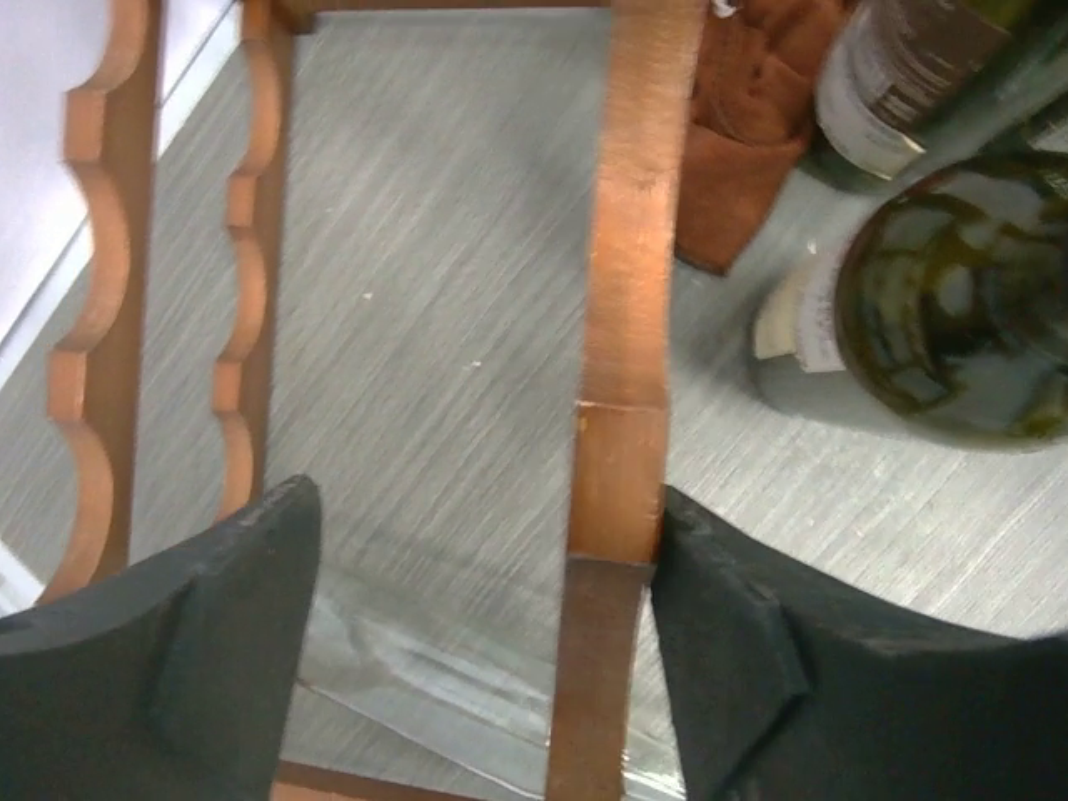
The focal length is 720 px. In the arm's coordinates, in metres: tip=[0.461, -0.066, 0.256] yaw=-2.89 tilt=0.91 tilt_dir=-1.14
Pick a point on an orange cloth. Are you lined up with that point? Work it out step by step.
Orange cloth: pixel (763, 42)
Spot straight below the gripper: (585, 448)
Offset right in the image ~ 0.087 m
Offset up in the image ~ 0.189 m
Image right, in the arm's axes = (cos(yaw), sin(yaw)) = (cos(-2.89), sin(-2.89)) = (-0.969, -0.249)
Image up, in the arm's axes = (-sin(yaw), cos(yaw)) = (0.249, -0.969)
Move = offset right * image right + offset up * image up = 0.087 * (-0.969, -0.249) + 0.189 * (0.249, -0.969) = (-0.037, -0.205) m
Goal = tip + move = (0.461, -0.066) + (-0.037, -0.205) = (0.424, -0.271) m
Distance to move = sqrt((-0.037)**2 + (-0.205)**2) = 0.208 m
Lined up (within 0.02 m)? 0.208 >= 0.02, so no
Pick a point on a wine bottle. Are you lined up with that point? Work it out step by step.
Wine bottle: pixel (920, 54)
Spot straight below the gripper: (585, 448)
Offset right in the image ~ 0.119 m
Offset up in the image ~ 0.130 m
Image right, in the arm's axes = (cos(yaw), sin(yaw)) = (cos(-2.89), sin(-2.89)) = (-0.969, -0.249)
Image up, in the arm's axes = (-sin(yaw), cos(yaw)) = (0.249, -0.969)
Move = offset right * image right + offset up * image up = 0.119 * (-0.969, -0.249) + 0.130 * (0.249, -0.969) = (-0.083, -0.156) m
Goal = tip + move = (0.461, -0.066) + (-0.083, -0.156) = (0.378, -0.222) m
Distance to move = sqrt((-0.083)**2 + (-0.156)**2) = 0.177 m
Lined up (within 0.02 m)? 0.177 >= 0.02, so no
